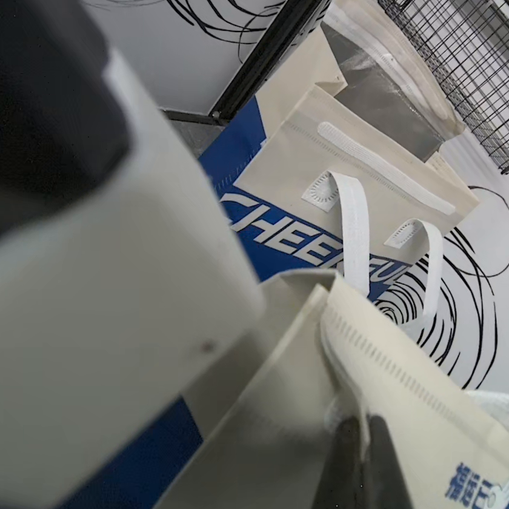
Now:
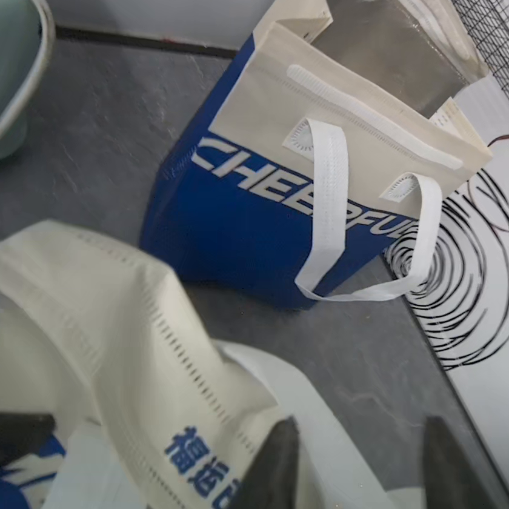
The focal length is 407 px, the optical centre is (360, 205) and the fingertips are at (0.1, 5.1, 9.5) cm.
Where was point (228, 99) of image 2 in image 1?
[259, 155]
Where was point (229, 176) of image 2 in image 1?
[247, 230]
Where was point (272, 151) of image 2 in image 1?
[291, 204]
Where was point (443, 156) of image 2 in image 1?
[441, 203]
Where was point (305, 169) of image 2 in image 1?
[320, 220]
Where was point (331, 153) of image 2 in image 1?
[354, 202]
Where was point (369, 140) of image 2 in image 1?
[380, 190]
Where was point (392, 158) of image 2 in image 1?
[398, 206]
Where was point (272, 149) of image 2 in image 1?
[292, 202]
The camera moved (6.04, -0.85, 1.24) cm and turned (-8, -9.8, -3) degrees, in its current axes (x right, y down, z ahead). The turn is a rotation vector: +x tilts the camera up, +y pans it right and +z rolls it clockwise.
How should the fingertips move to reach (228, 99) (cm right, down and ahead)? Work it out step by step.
In image 1: (259, 155)
Lens distortion: small
Without the rotation = (259, 155) rotated by (8, 9.8, 3) degrees = (333, 95)
Disparity in x = 333 − 228 = 105 px
Pixels from centre = 333 − 360 = -27 px
Depth = (focal length × move right − pixels from centre × move ahead) ÷ disparity = (407 × 6.04 − (-27) × 1.24) ÷ 105 = (2458.28 − (-33.48)) ÷ 105 = 2491.76 ÷ 105 = 23.7 cm
Right of the camera ≈ -7.7 cm
Down from the camera ≈ -5.7 cm
Offset = (right, down, depth) − fingertips = (-7.7, -5.7, 23.7) − (0.1, 5.1, 9.5) = (-7.8, -10.8, 14.2) cm
If I closed now, would that point be between the fingertips? no
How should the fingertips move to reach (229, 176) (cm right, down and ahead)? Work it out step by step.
In image 1: (247, 230)
Lens distortion: small
Without the rotation = (247, 230) rotated by (8, 9.8, 3) degrees = (320, 169)
Disparity in x = 320 − 229 = 91 px
Pixels from centre = 320 − 360 = -40 px
Depth = (focal length × move right − pixels from centre × move ahead) ÷ disparity = (407 × 6.04 − (-40) × 1.24) ÷ 91 = (2458.28 − (-49.6)) ÷ 91 = 2507.88 ÷ 91 = 27.6 cm
Right of the camera ≈ -8.8 cm
Down from the camera ≈ -1.8 cm
Offset = (right, down, depth) − fingertips = (-8.8, -1.8, 27.6) − (0.1, 5.1, 9.5) = (-8.9, -6.9, 18.1) cm
If I closed now, would that point be between the fingertips? no
